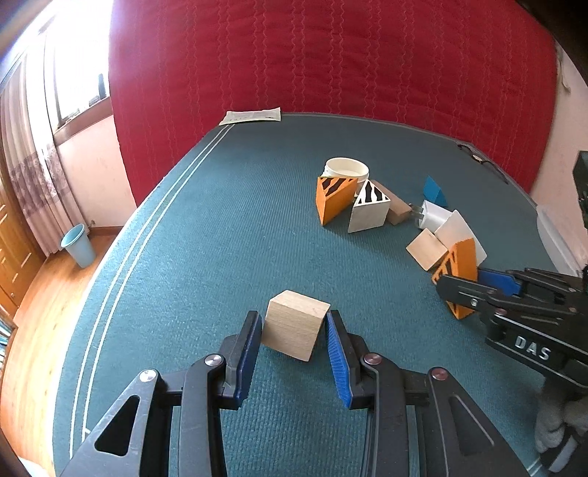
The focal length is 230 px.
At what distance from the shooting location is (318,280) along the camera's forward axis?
16.5cm

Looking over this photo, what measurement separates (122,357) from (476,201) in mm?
457

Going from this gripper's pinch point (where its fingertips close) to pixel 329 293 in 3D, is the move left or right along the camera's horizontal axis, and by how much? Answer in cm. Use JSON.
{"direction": "right", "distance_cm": 2.4}

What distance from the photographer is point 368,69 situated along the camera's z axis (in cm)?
43.0

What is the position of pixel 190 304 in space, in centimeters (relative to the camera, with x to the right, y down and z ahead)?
(-7.5, 3.3, 14.9)

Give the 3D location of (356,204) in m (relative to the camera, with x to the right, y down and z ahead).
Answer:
(0.050, -0.045, 0.178)

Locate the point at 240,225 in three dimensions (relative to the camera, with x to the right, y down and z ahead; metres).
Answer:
(-0.051, -0.030, 0.205)

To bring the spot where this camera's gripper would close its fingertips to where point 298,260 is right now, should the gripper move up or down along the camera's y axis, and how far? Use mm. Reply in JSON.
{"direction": "up", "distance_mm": 33}

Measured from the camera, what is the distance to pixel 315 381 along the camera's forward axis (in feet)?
0.39

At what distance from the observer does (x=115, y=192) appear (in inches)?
42.42

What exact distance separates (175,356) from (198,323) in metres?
0.03

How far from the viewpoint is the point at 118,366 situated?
4.32 inches

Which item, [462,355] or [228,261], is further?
[228,261]

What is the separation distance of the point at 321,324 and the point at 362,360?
3.7cm

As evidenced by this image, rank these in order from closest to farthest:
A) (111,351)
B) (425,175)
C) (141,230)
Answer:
(111,351) < (141,230) < (425,175)

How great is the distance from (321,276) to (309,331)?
0.06 meters

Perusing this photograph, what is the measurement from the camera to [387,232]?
20.3cm

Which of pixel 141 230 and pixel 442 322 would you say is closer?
pixel 442 322

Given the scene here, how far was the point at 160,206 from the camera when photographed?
0.23 metres

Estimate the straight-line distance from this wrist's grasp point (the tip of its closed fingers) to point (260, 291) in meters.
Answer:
0.04

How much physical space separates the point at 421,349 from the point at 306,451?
97 mm

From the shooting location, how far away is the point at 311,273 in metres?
0.17

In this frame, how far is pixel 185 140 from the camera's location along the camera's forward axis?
581 millimetres

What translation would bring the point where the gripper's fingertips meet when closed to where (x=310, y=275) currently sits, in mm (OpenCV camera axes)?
(11, -22, 38)

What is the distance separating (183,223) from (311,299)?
0.16m

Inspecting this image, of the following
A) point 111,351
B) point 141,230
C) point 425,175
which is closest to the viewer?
point 111,351

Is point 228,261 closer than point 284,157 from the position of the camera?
Yes
